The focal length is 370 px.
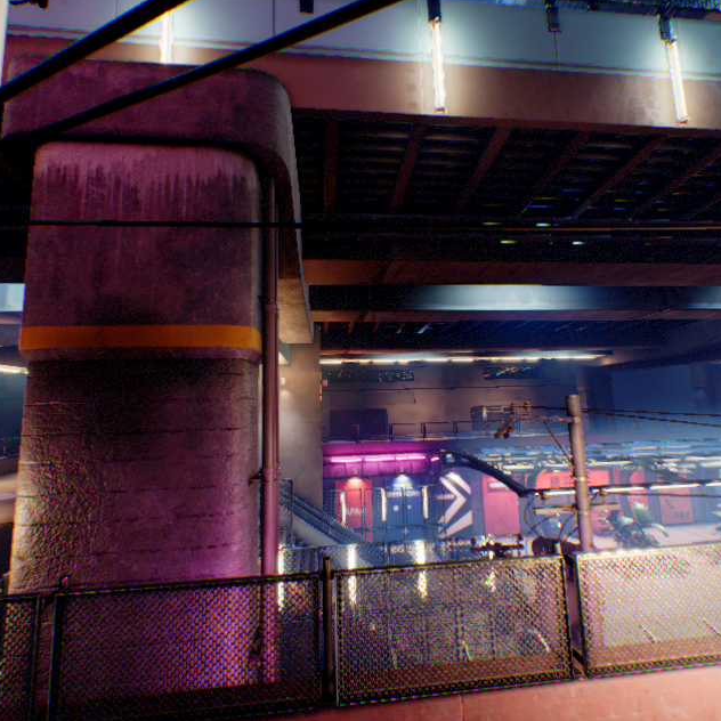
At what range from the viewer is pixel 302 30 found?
1241mm

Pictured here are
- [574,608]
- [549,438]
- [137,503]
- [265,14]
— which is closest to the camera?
[137,503]

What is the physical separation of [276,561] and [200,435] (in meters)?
2.56

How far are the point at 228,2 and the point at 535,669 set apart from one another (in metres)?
11.1

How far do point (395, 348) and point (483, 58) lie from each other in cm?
2035

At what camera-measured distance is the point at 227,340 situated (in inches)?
211

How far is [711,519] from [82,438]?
4043cm

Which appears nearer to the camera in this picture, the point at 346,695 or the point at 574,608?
the point at 346,695

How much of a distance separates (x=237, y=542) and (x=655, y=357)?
119 ft

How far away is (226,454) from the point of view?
5232mm

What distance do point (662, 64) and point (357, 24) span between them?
252 inches

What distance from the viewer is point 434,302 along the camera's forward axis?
15886 mm

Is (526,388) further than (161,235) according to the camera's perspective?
Yes

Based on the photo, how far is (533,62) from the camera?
7338mm

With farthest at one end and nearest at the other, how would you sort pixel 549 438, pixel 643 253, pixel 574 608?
pixel 549 438 → pixel 643 253 → pixel 574 608

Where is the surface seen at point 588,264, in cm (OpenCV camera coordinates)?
(679, -287, 1090)

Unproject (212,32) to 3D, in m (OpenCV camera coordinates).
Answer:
(-2.72, -6.04, 6.71)

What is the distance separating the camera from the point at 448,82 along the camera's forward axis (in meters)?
7.12

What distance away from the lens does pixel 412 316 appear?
1686cm

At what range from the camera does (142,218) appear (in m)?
5.44

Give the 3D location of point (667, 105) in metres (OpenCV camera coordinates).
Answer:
(6.37, -5.28, 7.57)

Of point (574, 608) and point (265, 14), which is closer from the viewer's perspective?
point (574, 608)

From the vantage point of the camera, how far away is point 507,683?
359 centimetres
